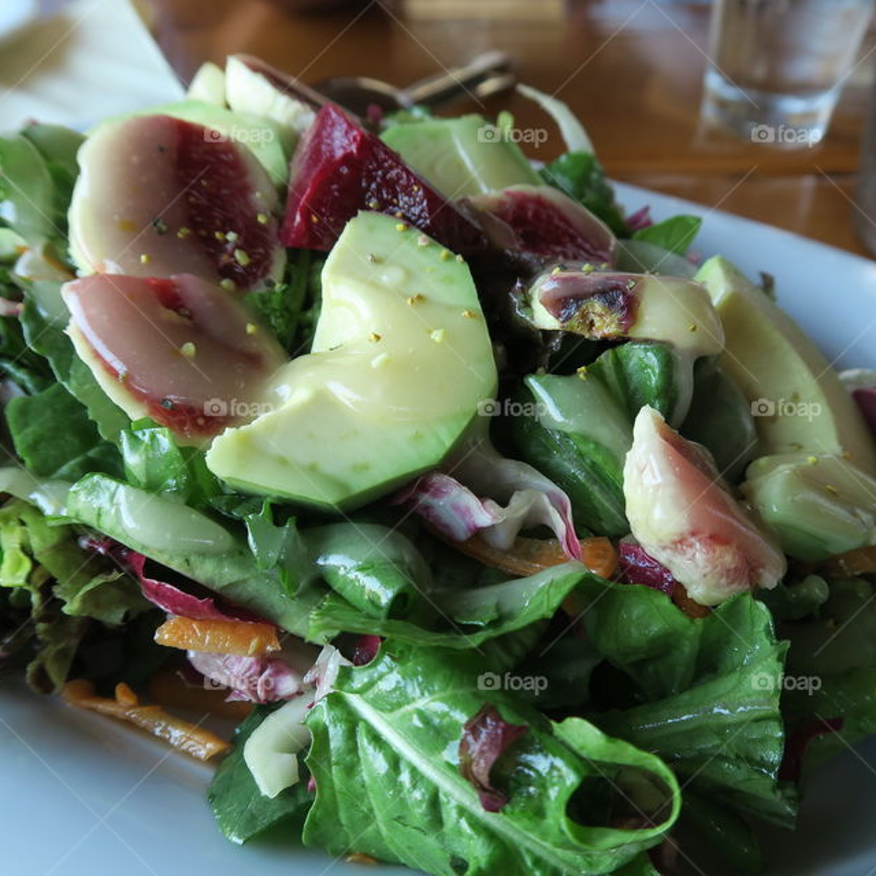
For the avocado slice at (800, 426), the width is 0.03 metres.
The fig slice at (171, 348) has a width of 0.03 metres.
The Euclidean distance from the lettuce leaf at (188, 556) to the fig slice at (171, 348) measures 0.04 metres.
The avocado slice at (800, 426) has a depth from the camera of 0.30 metres.
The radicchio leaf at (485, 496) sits 0.28 metres from the camera.
